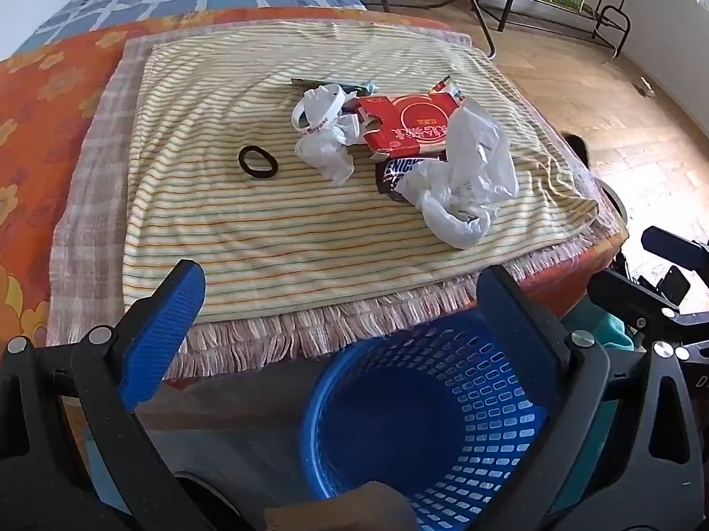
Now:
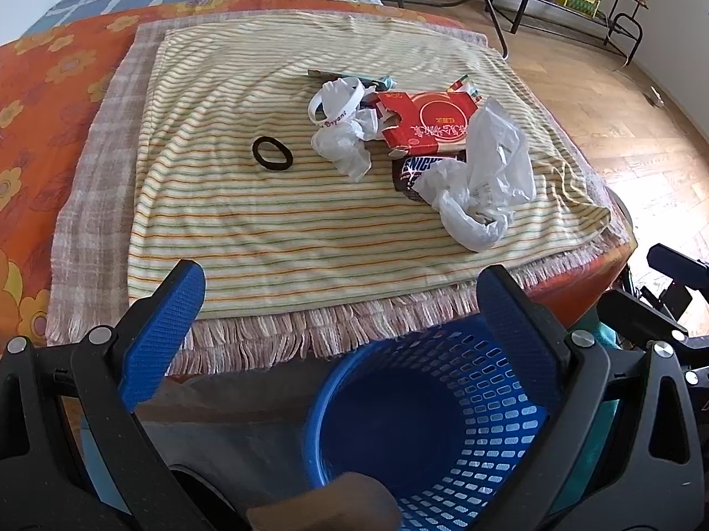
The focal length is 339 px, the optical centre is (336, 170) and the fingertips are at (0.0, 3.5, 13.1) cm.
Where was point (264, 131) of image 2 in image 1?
[250, 140]
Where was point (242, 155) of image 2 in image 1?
[229, 165]
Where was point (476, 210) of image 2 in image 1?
[459, 208]
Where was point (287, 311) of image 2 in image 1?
[276, 313]
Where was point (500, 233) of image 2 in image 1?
[483, 230]
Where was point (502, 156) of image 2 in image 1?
[483, 154]
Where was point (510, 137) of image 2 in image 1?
[489, 136]
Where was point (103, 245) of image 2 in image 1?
[99, 256]
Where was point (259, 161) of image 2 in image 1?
[245, 170]
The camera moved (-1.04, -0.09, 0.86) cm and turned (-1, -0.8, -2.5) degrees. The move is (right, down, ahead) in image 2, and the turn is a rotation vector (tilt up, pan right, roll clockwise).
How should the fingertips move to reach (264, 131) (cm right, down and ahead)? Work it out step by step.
Match in image 1: (250, 140)
Lens distortion: small
With the camera's turn undone = (250, 140) rotated by (1, 0.8, 2.5) degrees = (256, 131)
Disparity in x = 256 - 264 = -8 px, too small to triangulate
Depth by eye ≈ 34.1 cm
Right of the camera ≈ -7.4 cm
Down from the camera ≈ -4.1 cm
From the fingertips = (right, down, depth) - fingertips = (-7.4, -4.1, 34.1) - (0.0, 3.5, 13.1) = (-7.4, -7.6, 21.0) cm
Between the fingers? no
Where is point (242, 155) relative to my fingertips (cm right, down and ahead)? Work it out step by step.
Match in image 1: (229, 165)
Lens distortion: small
With the camera's turn undone = (229, 165) rotated by (1, 0.8, 2.5) degrees = (235, 155)
Disparity in x = 235 - 242 = -7 px, too small to triangulate
Depth by eye ≈ 31.6 cm
Right of the camera ≈ -9.0 cm
Down from the camera ≈ -1.4 cm
From the fingertips = (right, down, depth) - fingertips = (-9.0, -1.4, 31.6) - (0.0, 3.5, 13.1) = (-9.0, -4.9, 18.5) cm
Between the fingers? no
